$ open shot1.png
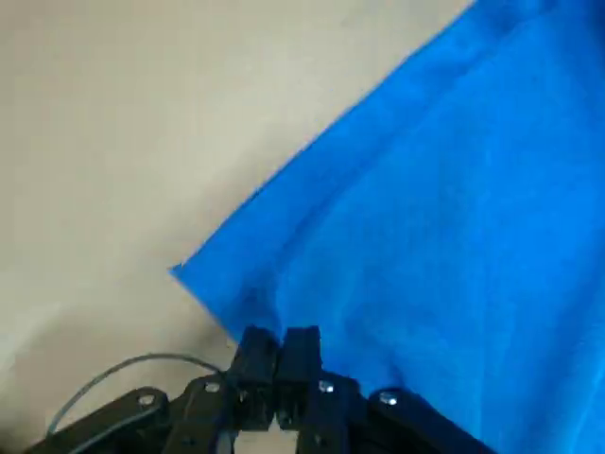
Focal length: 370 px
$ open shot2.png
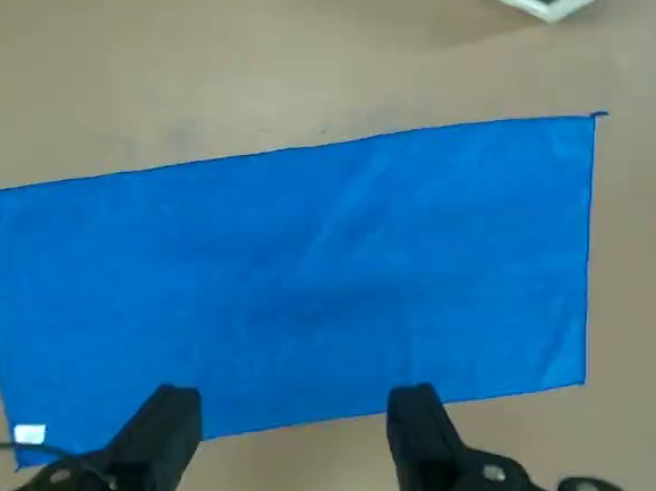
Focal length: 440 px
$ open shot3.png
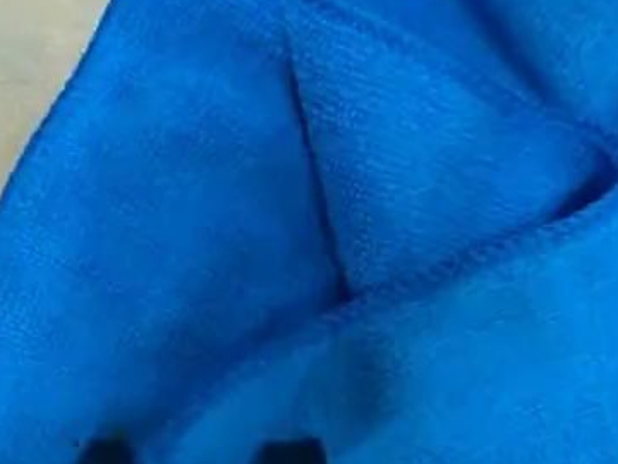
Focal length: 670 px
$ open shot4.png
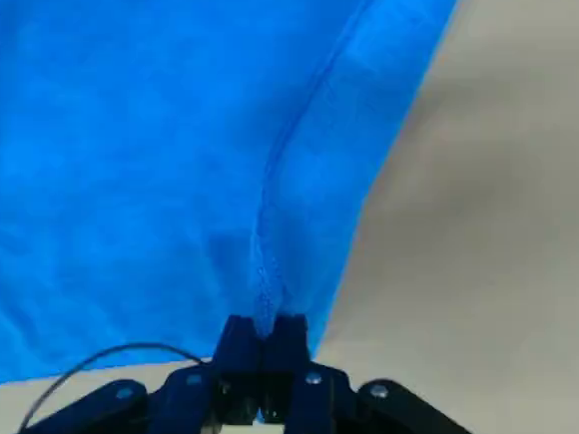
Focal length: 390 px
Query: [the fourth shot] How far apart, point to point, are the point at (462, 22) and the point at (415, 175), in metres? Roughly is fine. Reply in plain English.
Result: The vector from the point at (462, 22) to the point at (415, 175) has a length of 0.09 metres.
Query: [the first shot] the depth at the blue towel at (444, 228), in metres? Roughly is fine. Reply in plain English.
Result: The distance between the lens and the blue towel at (444, 228) is 0.23 metres.
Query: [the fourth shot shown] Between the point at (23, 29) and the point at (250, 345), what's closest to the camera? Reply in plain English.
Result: Measured from the camera, the closer of the point at (23, 29) and the point at (250, 345) is the point at (250, 345).
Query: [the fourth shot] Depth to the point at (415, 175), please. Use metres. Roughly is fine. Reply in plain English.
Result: The point at (415, 175) has a depth from the camera of 0.24 metres.
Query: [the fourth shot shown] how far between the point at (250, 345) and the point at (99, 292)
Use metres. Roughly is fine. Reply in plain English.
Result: The straight-line distance between the point at (250, 345) and the point at (99, 292) is 0.23 metres.
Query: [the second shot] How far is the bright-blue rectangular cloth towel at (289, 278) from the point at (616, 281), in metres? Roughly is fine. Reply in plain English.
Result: The direct distance between the bright-blue rectangular cloth towel at (289, 278) and the point at (616, 281) works out to 0.41 metres.
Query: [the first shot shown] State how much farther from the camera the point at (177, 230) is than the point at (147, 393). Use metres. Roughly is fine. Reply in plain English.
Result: The difference in camera distance, the point at (177, 230) minus the point at (147, 393), is 0.13 metres.
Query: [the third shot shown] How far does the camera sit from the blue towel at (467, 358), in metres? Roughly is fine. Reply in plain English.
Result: The picture puts the blue towel at (467, 358) at a depth of 0.17 metres.
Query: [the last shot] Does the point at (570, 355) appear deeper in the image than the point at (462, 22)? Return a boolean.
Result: true
